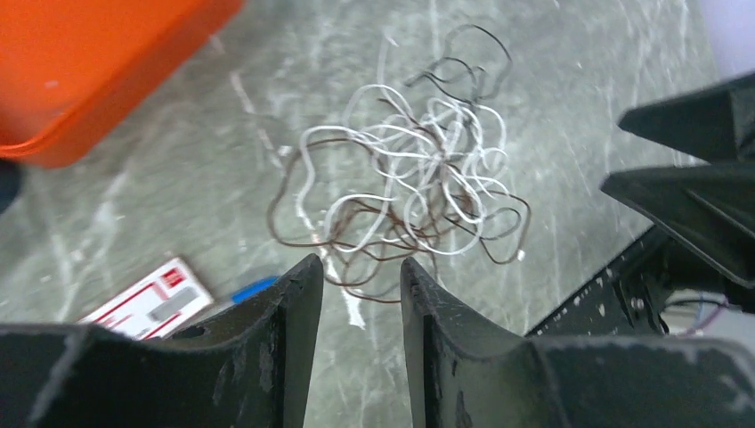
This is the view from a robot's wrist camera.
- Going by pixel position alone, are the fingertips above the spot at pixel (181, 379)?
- Yes.
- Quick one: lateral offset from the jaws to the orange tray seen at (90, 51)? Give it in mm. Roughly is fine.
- About 171 mm to the left.
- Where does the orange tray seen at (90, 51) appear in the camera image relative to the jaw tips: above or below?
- In the camera image, the orange tray seen at (90, 51) is above the jaw tips.
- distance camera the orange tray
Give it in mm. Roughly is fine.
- Its depth is about 233 mm.
